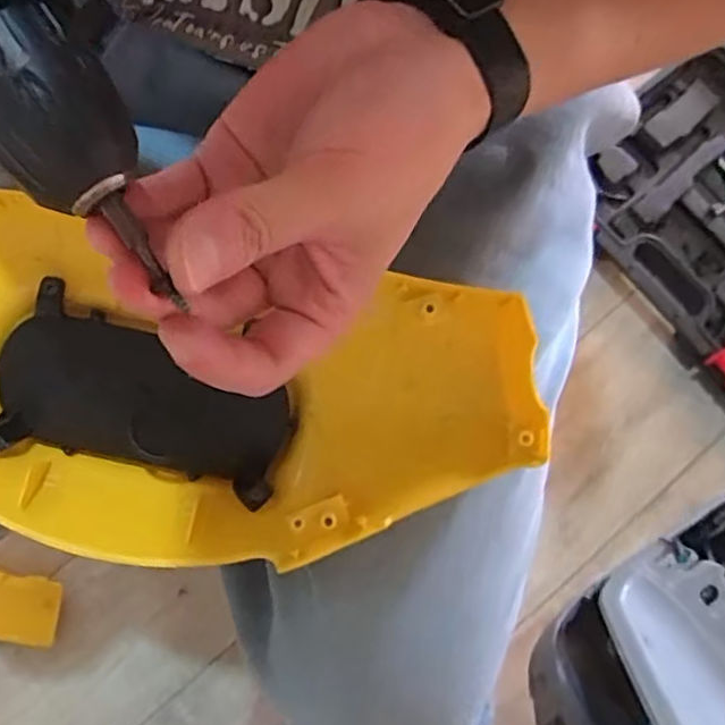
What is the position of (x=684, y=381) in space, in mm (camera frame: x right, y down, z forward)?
(386, 21, 929)

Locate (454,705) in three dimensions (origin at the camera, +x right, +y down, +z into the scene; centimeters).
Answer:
(3.8, 15.9, 33.5)

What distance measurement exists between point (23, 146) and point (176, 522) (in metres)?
0.227

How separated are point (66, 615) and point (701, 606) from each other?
635mm

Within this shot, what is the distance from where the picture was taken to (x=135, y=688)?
75.7cm

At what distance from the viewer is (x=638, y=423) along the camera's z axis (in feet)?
3.005

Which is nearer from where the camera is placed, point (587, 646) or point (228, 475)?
point (228, 475)

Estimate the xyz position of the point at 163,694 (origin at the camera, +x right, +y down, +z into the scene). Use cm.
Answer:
(-23.8, 38.4, 76.8)

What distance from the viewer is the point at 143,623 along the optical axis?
77.0cm

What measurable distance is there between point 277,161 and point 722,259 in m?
0.844

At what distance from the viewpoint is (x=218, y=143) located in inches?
9.05

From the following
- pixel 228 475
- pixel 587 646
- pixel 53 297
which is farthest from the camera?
pixel 587 646

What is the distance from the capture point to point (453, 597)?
13.22 inches

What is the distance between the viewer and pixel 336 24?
0.718 feet

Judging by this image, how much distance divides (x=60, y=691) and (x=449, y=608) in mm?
612

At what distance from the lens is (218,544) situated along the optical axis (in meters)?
0.327

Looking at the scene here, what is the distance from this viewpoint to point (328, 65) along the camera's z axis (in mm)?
215

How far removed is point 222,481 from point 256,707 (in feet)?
1.752

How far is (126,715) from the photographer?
0.751m

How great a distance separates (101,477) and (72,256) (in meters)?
0.119

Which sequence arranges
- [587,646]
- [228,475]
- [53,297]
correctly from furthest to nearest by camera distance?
[587,646], [228,475], [53,297]
